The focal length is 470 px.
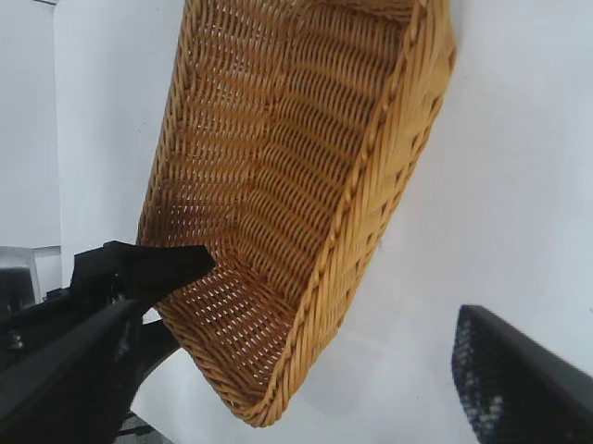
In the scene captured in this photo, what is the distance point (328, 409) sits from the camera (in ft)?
1.20

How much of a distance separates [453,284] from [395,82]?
0.444 feet

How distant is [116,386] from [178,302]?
262mm

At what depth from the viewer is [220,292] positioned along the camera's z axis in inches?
14.95

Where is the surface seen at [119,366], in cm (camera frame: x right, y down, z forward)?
(-3.9, 3.2, 10.5)

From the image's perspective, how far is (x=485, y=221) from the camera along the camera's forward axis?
0.871 feet

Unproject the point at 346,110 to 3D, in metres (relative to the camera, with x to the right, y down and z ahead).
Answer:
(0.034, -0.077, 0.327)

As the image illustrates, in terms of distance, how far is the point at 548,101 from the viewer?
0.24m

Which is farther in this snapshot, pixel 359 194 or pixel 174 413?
pixel 174 413

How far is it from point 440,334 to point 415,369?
0.106 feet

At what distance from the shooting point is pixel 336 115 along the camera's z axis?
13.15 inches

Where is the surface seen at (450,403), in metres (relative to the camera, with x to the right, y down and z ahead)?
(0.093, 0.111, 0.291)

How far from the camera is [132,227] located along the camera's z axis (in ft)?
1.92

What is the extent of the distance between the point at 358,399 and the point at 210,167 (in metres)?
0.21

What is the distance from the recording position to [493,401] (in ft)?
0.33

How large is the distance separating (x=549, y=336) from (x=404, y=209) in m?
0.11

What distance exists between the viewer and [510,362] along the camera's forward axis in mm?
94

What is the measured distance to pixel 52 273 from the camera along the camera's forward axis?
80.6 centimetres

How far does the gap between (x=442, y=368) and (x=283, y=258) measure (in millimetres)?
149

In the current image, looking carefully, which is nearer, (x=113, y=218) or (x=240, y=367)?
(x=240, y=367)

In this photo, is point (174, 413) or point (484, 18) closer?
point (484, 18)

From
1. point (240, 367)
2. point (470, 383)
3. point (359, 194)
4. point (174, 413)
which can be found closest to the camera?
point (470, 383)

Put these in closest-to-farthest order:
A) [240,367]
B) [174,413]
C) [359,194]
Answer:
[359,194] < [240,367] < [174,413]
